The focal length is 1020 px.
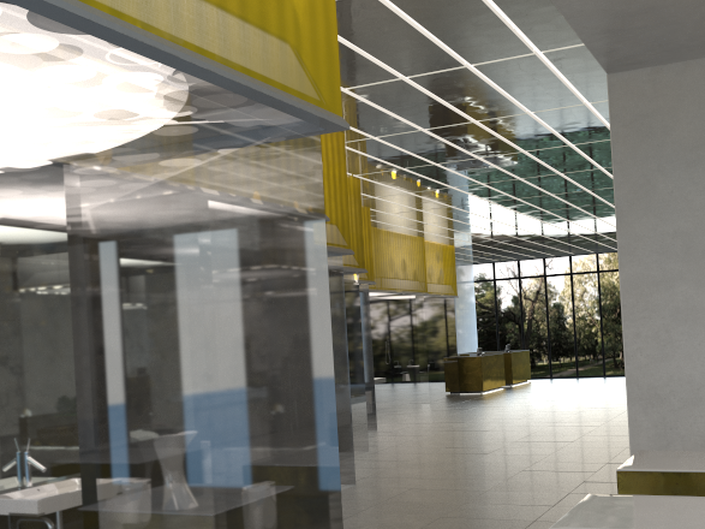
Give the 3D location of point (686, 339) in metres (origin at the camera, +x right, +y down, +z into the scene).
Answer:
(3.70, 0.88, 12.41)

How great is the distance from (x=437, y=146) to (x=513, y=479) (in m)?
6.21

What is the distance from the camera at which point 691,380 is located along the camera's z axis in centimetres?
1236

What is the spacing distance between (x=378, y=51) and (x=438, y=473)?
27.7ft

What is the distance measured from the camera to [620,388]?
136ft

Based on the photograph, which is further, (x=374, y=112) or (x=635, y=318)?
(x=374, y=112)

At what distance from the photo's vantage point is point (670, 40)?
38.1 feet

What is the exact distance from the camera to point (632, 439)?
41.2 ft

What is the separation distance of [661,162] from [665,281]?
1.36 meters

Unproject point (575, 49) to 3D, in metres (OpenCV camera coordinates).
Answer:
(2.72, -2.65, 13.74)

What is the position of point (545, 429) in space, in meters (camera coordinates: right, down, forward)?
(4.57, 4.03, 25.79)

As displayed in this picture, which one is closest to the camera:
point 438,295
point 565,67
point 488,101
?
point 565,67

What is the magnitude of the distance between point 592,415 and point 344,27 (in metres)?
20.1

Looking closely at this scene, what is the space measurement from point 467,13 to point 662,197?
10.2 feet

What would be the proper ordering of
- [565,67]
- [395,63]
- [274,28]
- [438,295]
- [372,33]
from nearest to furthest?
[274,28] → [372,33] → [395,63] → [565,67] → [438,295]

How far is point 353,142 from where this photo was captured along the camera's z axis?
1857cm

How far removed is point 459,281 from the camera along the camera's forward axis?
51063 millimetres

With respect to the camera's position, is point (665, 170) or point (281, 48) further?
point (665, 170)

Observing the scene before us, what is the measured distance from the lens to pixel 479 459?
20157 mm

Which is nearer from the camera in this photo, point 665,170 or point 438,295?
point 665,170

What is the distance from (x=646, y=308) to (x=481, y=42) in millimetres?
3673

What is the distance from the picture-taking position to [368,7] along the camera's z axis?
36.7 feet

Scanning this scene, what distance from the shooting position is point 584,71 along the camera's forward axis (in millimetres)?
14924
